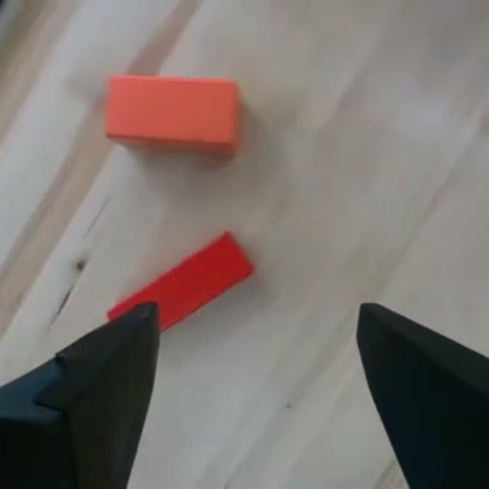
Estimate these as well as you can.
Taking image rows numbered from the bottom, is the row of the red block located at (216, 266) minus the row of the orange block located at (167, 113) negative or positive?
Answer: negative
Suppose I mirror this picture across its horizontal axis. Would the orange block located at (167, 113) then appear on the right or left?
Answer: left
